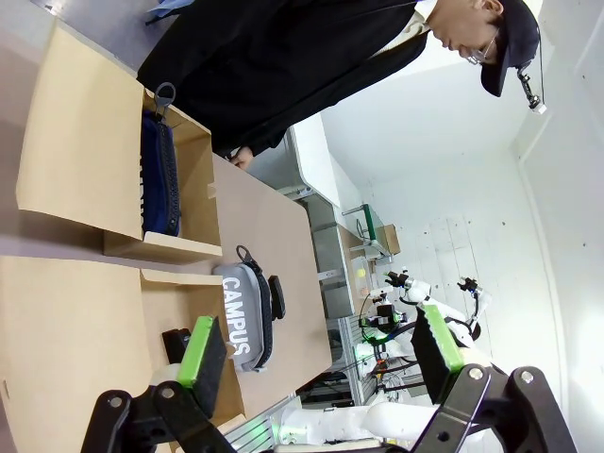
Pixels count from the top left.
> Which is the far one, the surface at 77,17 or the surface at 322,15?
the surface at 77,17
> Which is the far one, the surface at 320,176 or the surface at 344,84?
the surface at 320,176
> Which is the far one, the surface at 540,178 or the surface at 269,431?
the surface at 540,178
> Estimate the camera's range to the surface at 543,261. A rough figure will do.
9 ft
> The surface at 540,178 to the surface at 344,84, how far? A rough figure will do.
10 ft
